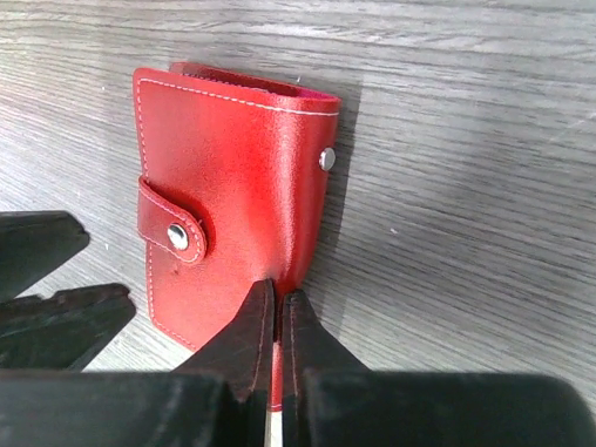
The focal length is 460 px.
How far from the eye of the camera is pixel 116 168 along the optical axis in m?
0.21

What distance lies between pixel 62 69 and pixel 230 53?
11.2 centimetres

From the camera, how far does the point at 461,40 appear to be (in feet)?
0.36

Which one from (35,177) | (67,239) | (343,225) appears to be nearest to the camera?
(343,225)

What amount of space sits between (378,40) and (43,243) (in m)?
0.13

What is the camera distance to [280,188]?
0.13 metres

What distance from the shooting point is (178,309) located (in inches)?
7.04

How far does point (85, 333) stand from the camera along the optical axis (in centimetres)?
13.2

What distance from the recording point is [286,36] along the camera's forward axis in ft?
0.45

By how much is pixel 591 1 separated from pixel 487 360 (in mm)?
87

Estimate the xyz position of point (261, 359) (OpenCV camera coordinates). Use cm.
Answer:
(-0.7, 2.6, 8.6)

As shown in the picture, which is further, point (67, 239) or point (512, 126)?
point (67, 239)

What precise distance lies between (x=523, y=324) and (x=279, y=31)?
106mm

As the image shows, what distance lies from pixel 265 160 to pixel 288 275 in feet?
0.12

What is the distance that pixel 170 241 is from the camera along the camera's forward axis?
16.3 centimetres

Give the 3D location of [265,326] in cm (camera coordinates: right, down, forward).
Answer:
(-0.7, 2.4, 10.5)

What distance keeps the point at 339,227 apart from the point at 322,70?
4.6 centimetres

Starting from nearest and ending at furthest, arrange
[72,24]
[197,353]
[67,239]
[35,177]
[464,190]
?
[197,353] < [464,190] < [67,239] < [72,24] < [35,177]

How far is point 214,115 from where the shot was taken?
5.42 inches

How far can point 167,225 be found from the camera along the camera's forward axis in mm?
161

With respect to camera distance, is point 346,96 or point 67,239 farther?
point 67,239

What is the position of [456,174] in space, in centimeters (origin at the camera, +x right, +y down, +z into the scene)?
(4.0, -1.2, 11.7)

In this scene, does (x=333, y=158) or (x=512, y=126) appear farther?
(x=333, y=158)
